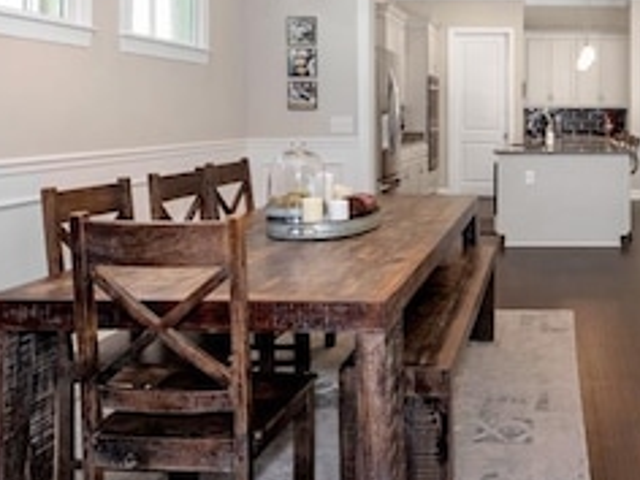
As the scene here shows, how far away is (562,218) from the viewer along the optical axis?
250 inches

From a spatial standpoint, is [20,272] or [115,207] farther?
[20,272]

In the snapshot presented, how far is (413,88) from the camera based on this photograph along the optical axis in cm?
842

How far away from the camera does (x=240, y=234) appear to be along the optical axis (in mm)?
1632

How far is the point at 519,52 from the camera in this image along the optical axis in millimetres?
9115

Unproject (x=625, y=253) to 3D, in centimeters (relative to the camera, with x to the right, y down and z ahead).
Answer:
(250, 12, 587)

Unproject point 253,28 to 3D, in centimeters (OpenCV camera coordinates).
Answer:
(-43, -148, 532)

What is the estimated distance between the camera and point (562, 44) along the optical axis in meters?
9.47

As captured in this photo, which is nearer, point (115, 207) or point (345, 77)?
point (115, 207)

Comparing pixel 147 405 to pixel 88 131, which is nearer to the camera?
pixel 147 405

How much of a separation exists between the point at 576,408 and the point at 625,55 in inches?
306

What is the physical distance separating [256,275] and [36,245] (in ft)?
5.32

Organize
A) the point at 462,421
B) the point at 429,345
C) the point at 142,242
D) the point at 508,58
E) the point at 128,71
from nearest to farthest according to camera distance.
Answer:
1. the point at 142,242
2. the point at 429,345
3. the point at 462,421
4. the point at 128,71
5. the point at 508,58

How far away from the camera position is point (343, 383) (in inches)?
77.7

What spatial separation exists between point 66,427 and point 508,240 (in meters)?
4.74

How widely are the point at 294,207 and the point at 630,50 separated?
7.78 metres

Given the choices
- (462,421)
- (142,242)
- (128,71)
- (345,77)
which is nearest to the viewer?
(142,242)

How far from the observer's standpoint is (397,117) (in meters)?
7.13

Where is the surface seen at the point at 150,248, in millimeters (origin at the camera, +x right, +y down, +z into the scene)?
(-331, 6, 1703)

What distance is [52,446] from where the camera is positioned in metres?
2.18

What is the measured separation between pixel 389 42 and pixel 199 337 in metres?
5.17

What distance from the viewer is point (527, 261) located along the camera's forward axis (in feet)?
19.0

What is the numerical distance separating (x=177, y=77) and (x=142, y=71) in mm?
390
